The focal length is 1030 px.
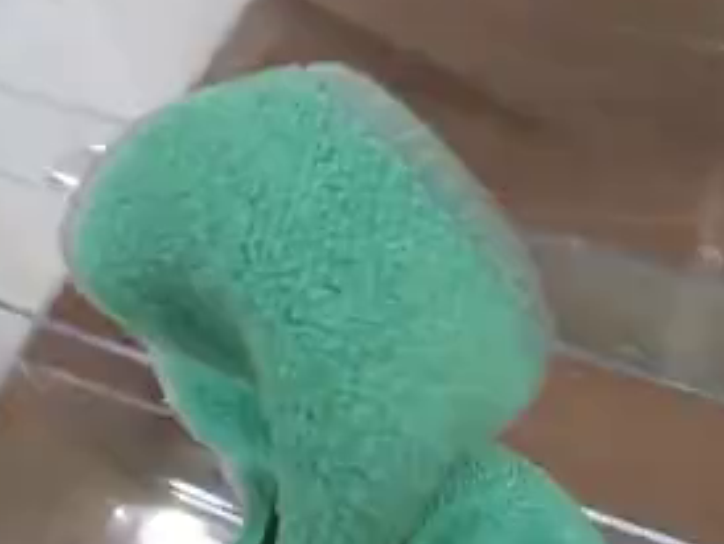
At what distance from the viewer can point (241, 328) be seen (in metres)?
0.12

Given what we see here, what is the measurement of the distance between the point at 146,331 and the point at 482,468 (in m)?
0.05

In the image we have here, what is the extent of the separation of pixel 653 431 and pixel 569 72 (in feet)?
0.41

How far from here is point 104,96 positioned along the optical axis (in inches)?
11.42

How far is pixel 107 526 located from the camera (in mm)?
261

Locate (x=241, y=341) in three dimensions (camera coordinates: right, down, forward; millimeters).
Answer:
(-14, 8, 126)

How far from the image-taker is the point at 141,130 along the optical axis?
0.428 feet

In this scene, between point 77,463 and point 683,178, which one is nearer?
point 77,463

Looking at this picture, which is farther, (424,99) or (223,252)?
(424,99)

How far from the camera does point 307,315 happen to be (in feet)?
0.40

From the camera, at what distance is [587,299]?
0.757ft

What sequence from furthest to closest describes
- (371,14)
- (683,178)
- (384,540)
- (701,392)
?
(371,14) → (683,178) → (701,392) → (384,540)

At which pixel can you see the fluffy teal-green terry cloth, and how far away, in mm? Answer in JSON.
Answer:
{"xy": [323, 323], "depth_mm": 120}

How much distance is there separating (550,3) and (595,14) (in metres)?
0.02

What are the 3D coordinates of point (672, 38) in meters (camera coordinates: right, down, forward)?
(0.103, -0.077, 0.328)

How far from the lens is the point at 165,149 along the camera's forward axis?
12.7 cm

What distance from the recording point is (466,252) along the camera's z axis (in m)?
0.12

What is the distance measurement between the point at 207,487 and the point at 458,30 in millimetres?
171
